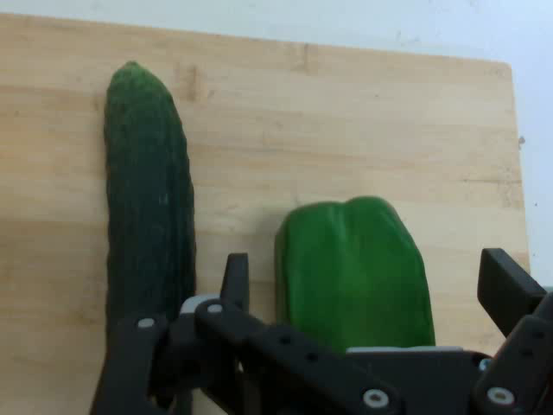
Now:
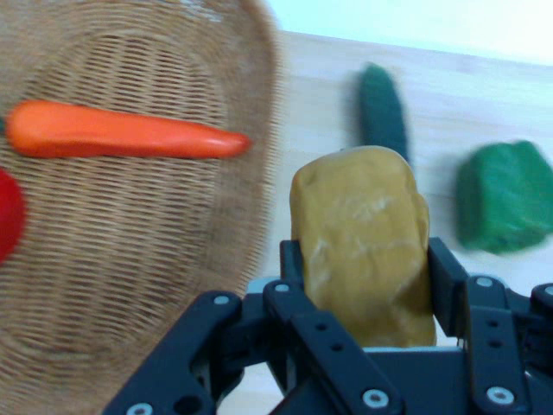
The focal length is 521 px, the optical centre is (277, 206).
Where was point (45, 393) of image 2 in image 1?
out of view
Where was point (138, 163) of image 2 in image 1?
out of view
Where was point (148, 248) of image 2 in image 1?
out of view
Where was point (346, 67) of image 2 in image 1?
[108, 69]
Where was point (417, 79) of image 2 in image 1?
[225, 87]
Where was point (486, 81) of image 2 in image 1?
[335, 86]
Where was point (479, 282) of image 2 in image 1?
moved
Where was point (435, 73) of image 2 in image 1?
[255, 75]
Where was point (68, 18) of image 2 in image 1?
out of view
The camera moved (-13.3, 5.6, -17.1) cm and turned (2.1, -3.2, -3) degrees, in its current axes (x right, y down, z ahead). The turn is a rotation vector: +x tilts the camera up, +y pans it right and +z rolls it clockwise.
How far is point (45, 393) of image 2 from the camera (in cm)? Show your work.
In image 1: out of view, so can't triangulate
Depth by eye: about 34.4 cm
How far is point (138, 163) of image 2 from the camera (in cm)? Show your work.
In image 1: out of view, so can't triangulate
Depth by eye: about 41.4 cm
